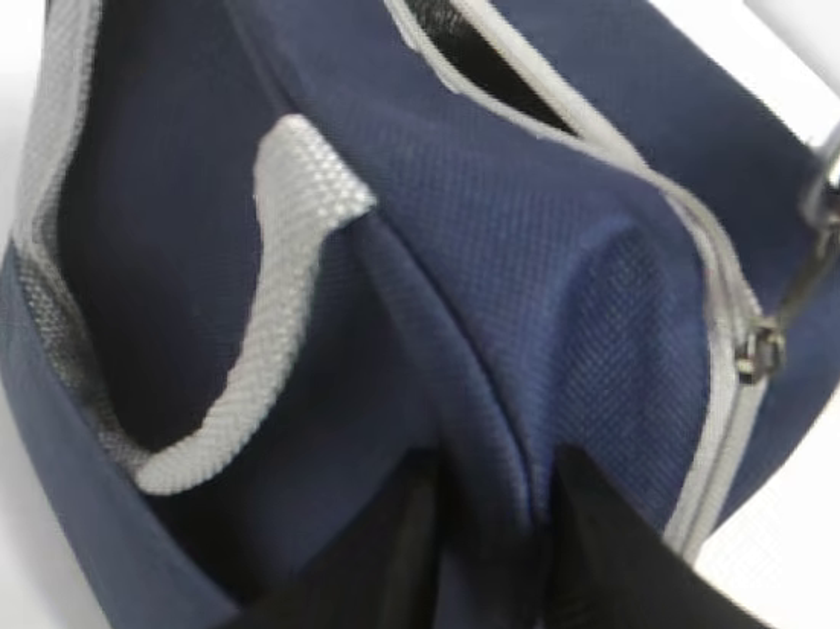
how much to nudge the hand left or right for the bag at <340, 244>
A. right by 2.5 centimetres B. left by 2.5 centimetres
B. left by 2.5 centimetres
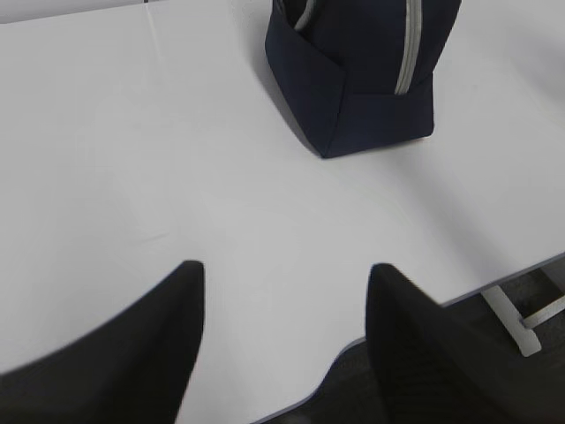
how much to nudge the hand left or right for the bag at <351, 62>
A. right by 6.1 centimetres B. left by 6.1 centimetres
A. right by 6.1 centimetres
